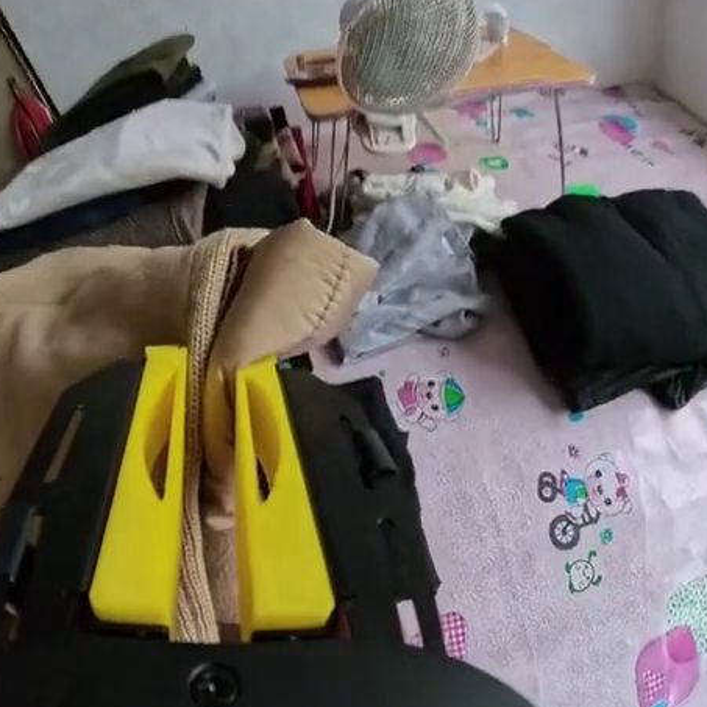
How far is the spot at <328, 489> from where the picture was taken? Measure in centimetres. That's 8.0 cm.
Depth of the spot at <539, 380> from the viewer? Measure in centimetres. It's roughly 91.2 cm from the lens.
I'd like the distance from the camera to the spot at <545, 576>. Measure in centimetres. I'd say 69.0 cm.
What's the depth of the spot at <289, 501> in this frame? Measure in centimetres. That's 7.6 cm.
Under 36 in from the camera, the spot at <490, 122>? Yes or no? no
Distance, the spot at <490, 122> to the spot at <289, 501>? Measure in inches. I'd say 73.2 in.
